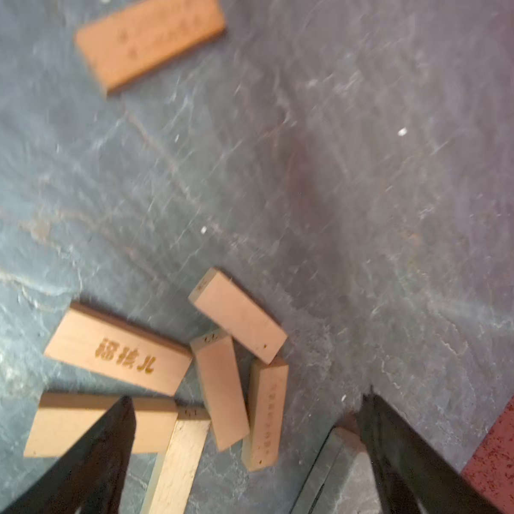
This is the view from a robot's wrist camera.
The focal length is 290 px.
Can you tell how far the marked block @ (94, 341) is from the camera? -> 15.1 centimetres
